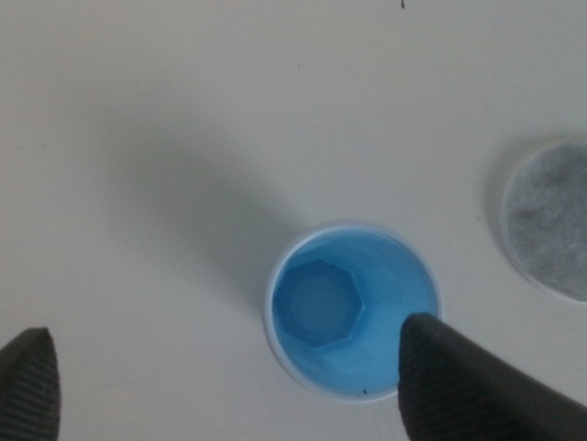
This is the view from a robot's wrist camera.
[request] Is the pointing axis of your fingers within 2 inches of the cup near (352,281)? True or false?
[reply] False
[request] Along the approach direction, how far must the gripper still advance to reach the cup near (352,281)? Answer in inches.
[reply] 6.3 inches
